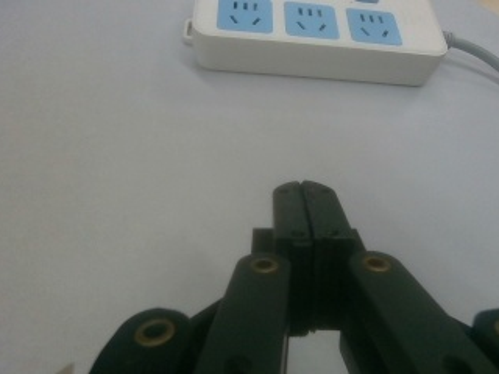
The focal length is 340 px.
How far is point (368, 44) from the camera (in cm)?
21.4
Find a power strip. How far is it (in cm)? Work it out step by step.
Position in the image: (368, 41)
Endpoints: (189, 42), (445, 42)
Span in the image = 445 - 189 = 256 px
True span ≈ 16.8 cm
Depth = focal length * true span / span in the image = 340 * 16.8 / 256 = 22.3 cm
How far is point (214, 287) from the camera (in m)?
0.16
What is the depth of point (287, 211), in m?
0.09
